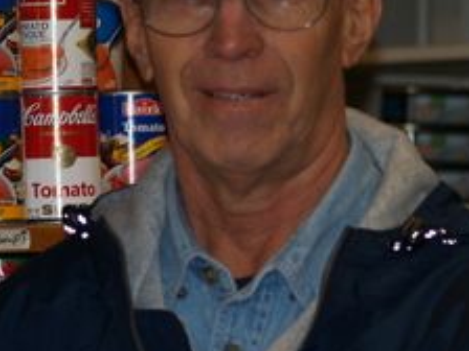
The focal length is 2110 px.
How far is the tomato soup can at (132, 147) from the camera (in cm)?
307.0
